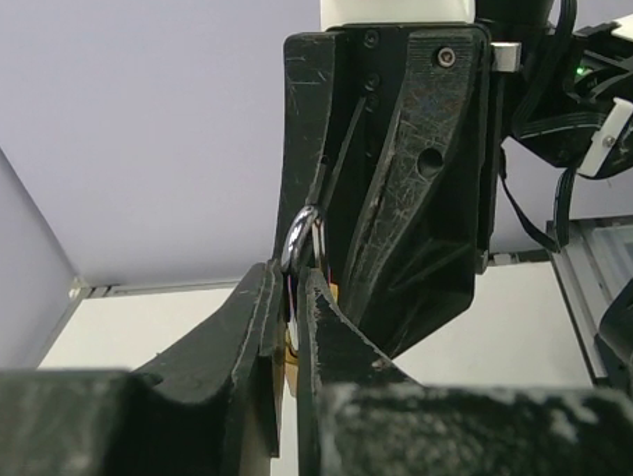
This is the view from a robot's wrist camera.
(1) From the camera's point of view, which is nearer: point (239, 134) or point (251, 395)? Answer in a sentence.
Solution: That's point (251, 395).
(2) What's the depth to point (547, 193)? Report lengths in centimetres. Answer in a sentence.
Solution: It's 73.0 cm away.
(3) Quick one: how much further out is point (123, 49) than point (331, 10)? Report lengths in centimetres. Tell me briefly.
Solution: Something like 48.6 cm.
(4) Point (246, 257) is how far from the camera? Report lengths in centimetres. Tell me briefly.
Solution: Somewhere near 85.5 cm.
